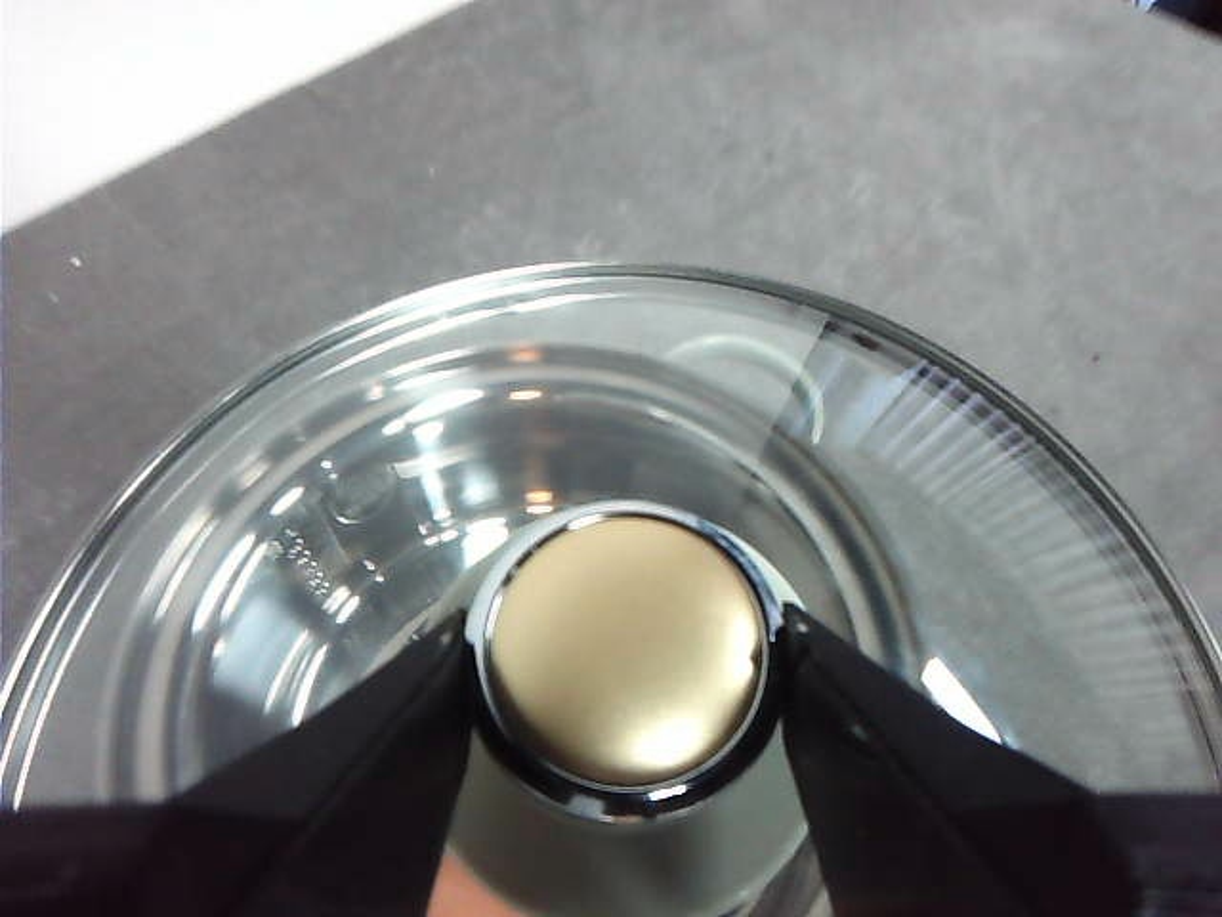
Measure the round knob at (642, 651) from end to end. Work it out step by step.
True size ≈ 3.6 cm
Edges: (489, 651), (762, 651)
Size in the image = 762 - 489 = 273 px
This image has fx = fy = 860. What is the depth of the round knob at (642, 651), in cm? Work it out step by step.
Depth = focal length · true size / size in the image = 860 · 3.6 / 273 = 11.3 cm
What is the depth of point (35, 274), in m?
0.518
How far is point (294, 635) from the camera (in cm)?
19.7
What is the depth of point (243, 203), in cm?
54.8
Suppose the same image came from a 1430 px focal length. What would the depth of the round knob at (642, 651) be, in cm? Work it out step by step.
Depth = focal length · true size / size in the image = 1430 · 3.6 / 273 = 18.9 cm
